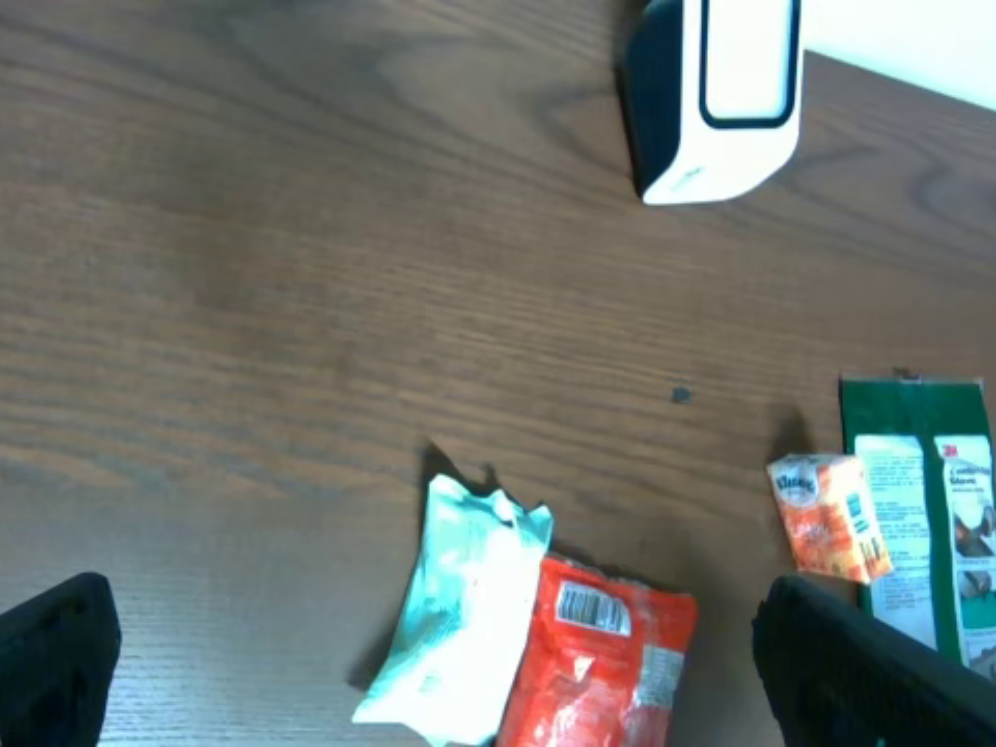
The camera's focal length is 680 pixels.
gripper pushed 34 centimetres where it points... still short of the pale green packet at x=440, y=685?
No

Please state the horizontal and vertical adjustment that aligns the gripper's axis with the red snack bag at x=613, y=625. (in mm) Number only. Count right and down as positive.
[99, 211]

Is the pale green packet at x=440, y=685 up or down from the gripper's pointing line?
down

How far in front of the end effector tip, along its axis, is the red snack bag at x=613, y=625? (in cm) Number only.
19.7

